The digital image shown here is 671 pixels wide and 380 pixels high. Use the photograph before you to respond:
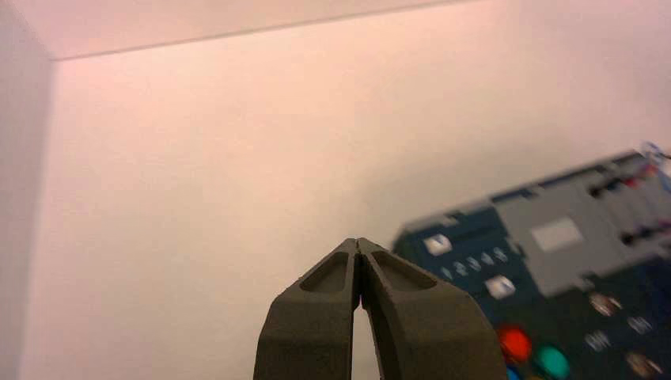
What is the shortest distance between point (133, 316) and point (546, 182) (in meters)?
0.486

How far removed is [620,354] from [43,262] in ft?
2.029

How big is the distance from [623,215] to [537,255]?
112 mm

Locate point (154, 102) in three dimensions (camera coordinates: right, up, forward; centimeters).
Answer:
(-26.8, 13.3, 50.8)

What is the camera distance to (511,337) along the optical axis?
0.990 ft

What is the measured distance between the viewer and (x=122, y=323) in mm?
383

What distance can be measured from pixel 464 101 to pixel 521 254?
0.896 feet

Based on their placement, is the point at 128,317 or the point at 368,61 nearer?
the point at 128,317

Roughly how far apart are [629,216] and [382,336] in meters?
0.391

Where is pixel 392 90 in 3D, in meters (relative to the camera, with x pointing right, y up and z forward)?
(0.090, 0.156, 0.529)

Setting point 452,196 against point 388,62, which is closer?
point 452,196

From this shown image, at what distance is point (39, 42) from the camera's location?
503 mm

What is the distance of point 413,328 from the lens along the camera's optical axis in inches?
2.95

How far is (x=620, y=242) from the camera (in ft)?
1.144

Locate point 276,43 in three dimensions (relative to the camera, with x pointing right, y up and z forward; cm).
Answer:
(-9.5, 24.3, 56.2)

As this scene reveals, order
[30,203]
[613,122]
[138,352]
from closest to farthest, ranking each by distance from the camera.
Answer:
[138,352] < [30,203] < [613,122]

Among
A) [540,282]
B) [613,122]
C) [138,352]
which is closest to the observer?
[540,282]

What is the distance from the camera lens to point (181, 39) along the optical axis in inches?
21.78

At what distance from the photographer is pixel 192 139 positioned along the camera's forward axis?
19.01 inches

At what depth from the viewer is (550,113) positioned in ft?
1.705

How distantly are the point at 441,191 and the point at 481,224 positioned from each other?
115 millimetres

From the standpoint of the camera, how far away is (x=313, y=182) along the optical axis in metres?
0.461

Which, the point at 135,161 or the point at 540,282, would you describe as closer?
the point at 540,282
